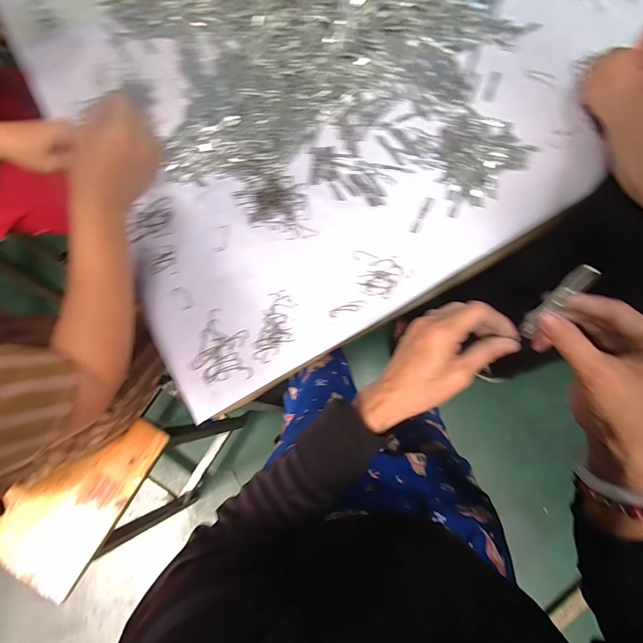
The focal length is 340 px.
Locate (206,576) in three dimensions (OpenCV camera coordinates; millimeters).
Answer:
(-85, 188, 252)

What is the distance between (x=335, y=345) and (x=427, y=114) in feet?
1.37

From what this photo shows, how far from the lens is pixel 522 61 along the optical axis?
1.958 feet

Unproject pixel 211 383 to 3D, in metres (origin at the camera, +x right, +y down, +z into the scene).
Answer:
(-0.149, 0.084, 0.460)

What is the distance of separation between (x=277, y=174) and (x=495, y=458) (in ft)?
3.81

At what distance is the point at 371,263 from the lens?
0.51 meters

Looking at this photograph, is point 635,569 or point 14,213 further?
point 14,213

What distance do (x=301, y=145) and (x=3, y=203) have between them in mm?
615

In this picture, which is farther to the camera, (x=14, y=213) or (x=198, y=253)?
(x=14, y=213)

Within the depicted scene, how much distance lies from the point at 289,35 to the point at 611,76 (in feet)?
1.61

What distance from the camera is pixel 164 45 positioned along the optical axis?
62.1cm

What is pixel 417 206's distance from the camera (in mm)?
528

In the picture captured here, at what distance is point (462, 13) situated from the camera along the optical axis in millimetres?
607

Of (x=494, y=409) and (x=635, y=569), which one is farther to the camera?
(x=494, y=409)

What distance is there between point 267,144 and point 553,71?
50.2 centimetres

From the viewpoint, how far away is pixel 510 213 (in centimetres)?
51.8

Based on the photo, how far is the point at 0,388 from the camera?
27.0cm

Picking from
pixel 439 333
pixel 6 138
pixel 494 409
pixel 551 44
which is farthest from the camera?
pixel 494 409

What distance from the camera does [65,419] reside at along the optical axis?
327 millimetres

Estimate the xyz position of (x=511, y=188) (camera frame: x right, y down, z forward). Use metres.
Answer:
(0.291, -0.204, 0.523)

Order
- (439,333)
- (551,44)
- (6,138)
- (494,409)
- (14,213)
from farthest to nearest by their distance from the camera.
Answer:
(494,409) > (14,213) > (551,44) > (6,138) > (439,333)

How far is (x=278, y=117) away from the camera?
1.843ft

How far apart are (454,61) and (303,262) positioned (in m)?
0.45
